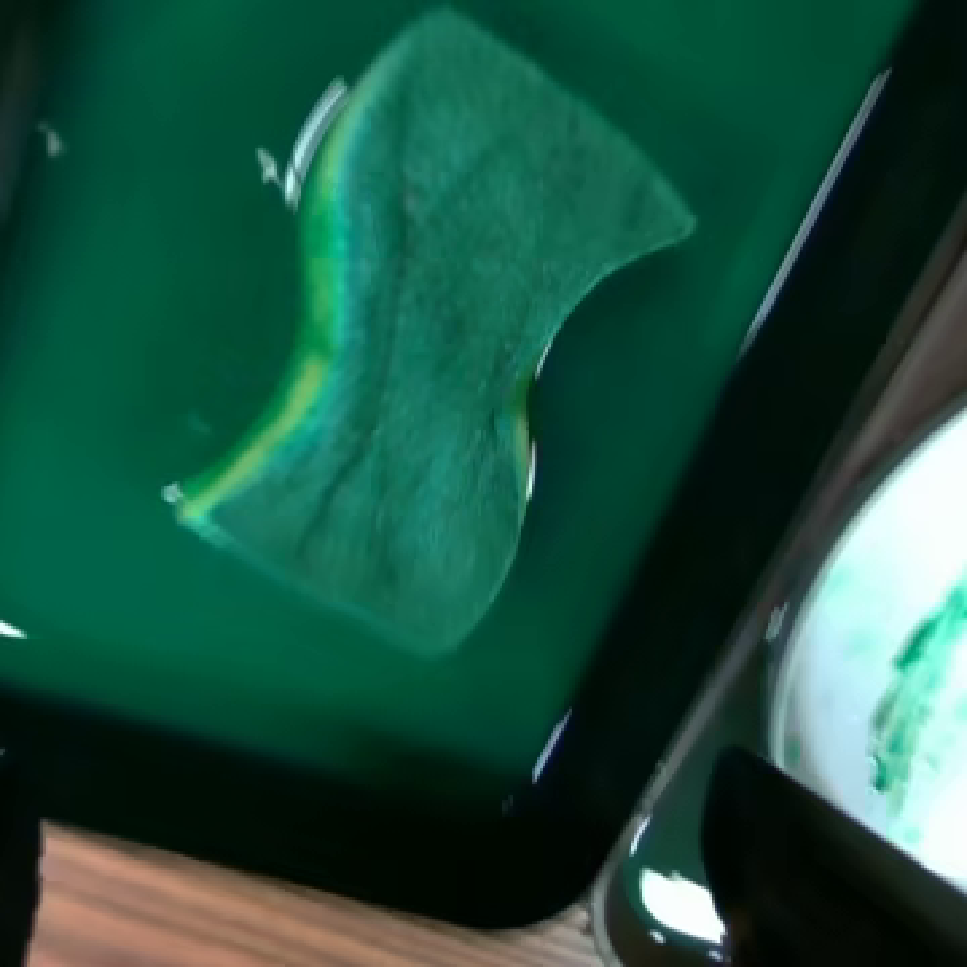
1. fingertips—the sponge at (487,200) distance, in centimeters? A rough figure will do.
11
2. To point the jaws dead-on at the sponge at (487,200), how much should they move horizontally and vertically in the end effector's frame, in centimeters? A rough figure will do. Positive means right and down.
(2, -5)
